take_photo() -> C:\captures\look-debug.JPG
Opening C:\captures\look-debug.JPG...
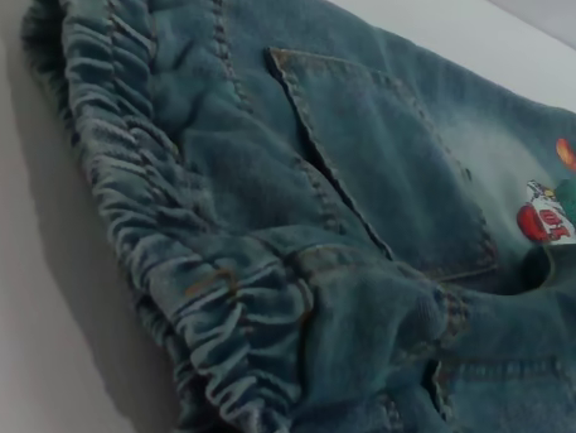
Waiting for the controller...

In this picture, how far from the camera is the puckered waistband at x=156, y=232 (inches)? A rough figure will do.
9 inches
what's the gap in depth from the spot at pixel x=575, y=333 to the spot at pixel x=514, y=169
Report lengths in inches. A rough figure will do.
6 inches
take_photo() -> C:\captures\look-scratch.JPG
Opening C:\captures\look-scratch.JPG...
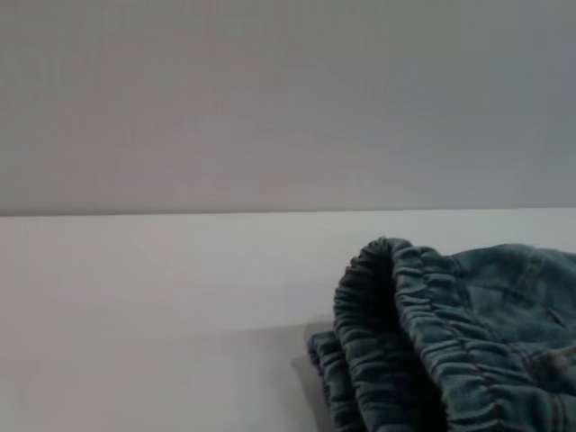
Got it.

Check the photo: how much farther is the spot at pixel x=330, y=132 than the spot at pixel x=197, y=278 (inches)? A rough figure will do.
2 inches
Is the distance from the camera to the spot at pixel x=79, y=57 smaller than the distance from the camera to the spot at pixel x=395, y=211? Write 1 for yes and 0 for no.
1
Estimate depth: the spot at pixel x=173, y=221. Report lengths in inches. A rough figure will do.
16 inches
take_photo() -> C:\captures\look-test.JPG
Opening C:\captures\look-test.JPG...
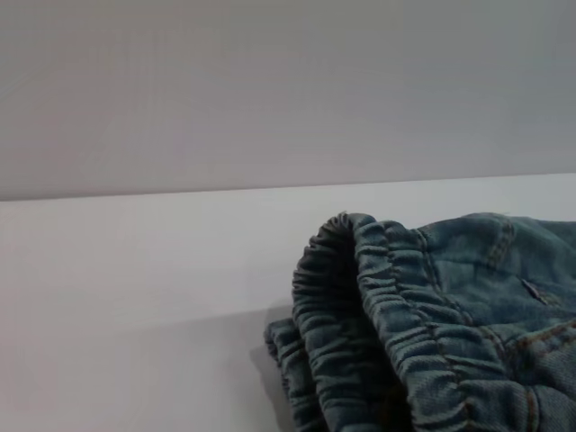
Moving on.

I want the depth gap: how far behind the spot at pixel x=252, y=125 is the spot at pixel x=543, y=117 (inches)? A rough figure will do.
4 inches
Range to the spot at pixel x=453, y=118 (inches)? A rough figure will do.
17 inches
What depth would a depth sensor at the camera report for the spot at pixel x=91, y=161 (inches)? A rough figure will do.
14 inches
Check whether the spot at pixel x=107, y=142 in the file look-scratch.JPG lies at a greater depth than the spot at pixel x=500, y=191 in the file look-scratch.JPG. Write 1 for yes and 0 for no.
0
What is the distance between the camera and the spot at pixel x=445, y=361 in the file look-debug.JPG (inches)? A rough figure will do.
12 inches
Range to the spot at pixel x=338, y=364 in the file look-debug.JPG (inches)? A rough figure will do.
10 inches
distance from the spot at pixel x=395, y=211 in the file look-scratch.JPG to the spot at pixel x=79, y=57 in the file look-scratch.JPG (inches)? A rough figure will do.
11 inches
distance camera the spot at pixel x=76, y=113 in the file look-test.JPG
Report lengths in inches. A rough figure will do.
13 inches
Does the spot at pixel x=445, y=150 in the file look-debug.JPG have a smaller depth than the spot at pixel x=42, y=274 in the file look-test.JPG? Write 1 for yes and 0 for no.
0
